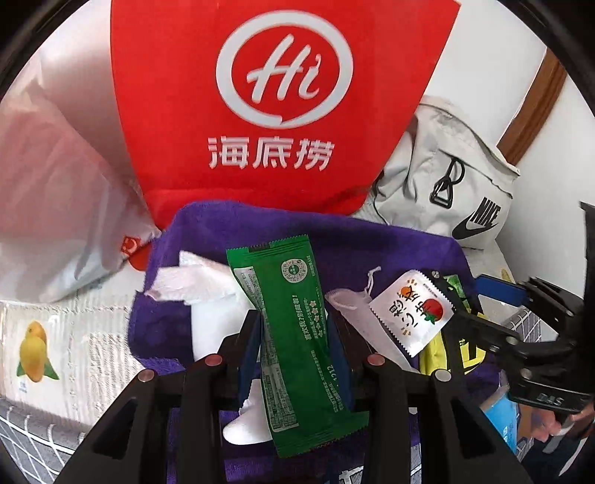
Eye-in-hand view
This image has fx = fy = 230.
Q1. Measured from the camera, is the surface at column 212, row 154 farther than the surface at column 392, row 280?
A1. no

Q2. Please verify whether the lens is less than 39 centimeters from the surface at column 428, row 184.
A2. yes

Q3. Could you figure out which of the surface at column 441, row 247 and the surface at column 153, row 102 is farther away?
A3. the surface at column 441, row 247

